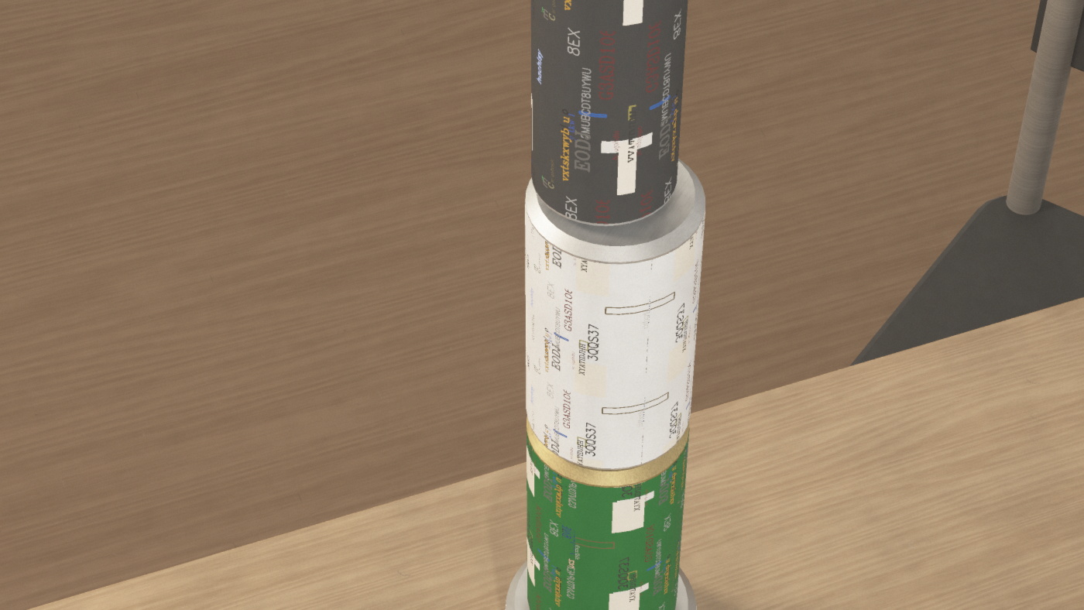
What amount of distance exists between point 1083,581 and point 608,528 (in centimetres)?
26.8

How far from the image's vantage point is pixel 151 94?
2616mm

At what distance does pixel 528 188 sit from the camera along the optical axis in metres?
0.809

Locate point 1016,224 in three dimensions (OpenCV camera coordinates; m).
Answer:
(0.386, -0.065, 1.790)

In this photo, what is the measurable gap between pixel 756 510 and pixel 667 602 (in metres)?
0.123

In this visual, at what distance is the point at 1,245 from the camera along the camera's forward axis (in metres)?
2.433

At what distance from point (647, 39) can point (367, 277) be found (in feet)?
5.537

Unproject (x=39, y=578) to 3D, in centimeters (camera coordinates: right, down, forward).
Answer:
(-48.2, 26.2, 211.1)

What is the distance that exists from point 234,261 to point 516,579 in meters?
1.478

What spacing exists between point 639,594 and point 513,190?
1.595 metres

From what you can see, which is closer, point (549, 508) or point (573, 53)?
point (573, 53)

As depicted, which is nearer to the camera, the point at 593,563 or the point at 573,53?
the point at 573,53

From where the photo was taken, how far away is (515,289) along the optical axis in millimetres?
2387

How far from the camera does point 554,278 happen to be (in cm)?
80.1

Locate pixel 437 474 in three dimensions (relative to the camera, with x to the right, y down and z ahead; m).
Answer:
(-0.104, 0.170, 2.203)

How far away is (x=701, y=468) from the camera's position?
1.075 m

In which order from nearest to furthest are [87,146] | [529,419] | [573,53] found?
[573,53] → [529,419] → [87,146]

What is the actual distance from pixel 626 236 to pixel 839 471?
32.7cm

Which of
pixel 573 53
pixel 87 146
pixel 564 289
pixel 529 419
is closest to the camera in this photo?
pixel 573 53

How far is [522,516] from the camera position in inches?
41.49

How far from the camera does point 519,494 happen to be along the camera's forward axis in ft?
3.489

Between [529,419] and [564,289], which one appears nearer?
[564,289]

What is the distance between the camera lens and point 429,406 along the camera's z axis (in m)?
2.267
